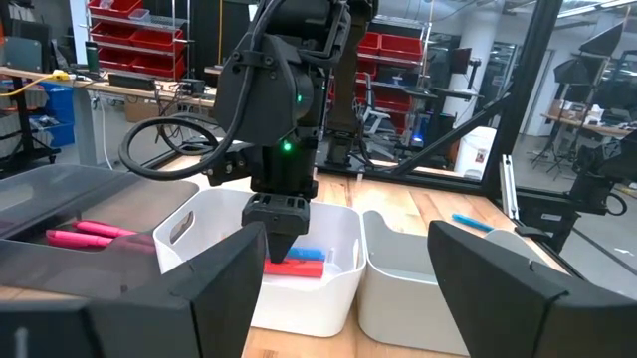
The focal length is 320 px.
### If a robot misplaced the red marker @ [293, 268] onto the pink marker @ [92, 227]'s location, which direction in the image fixes it, left or right?
right

### To get rid of the pink marker @ [92, 227] with a single half-width crop, which side should I cut away, right or left?
left

### Nudging the red marker @ [293, 268] sideways with fingers on its right side in the camera's view: toward the gripper or away from the gripper?
away from the gripper

